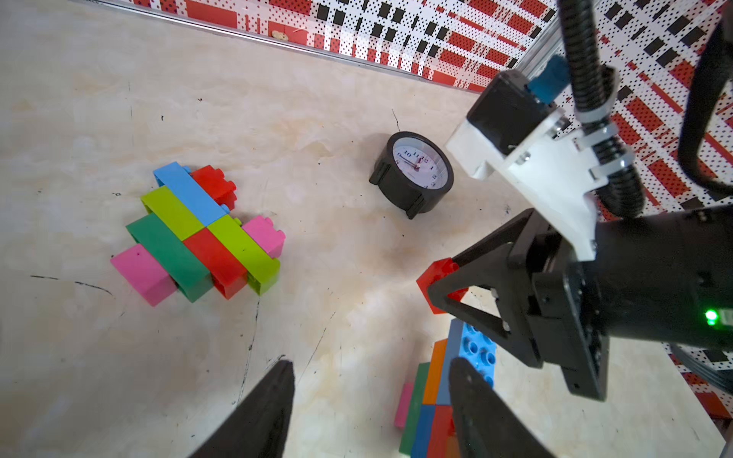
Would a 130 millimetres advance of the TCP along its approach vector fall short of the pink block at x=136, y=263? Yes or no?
no
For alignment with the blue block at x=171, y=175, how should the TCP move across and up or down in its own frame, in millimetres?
The sideways and vertical offset from the gripper's axis to the blue block at x=171, y=175 is 167 millimetres to the left and 26 millimetres up.
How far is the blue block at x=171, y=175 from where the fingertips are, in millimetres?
The gap between the jaw tips and the blue block at x=171, y=175 is about 226 millimetres.
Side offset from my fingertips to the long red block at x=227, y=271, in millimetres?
Seen from the wrist camera, the long red block at x=227, y=271 is offset from the fingertips by 110 millimetres to the left.
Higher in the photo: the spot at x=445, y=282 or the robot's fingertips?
In the photo, the spot at x=445, y=282 appears higher than the robot's fingertips.
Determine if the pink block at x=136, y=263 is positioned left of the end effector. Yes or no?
yes
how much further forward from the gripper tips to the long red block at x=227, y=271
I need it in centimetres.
The long red block at x=227, y=271 lies ahead of the gripper tips, along the gripper axis, by 10.1 centimetres.
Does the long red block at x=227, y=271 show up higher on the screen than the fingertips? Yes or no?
Yes.
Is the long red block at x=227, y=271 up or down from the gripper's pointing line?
To aim directly at the long red block at x=227, y=271, the end effector must shift, in its own frame, down.
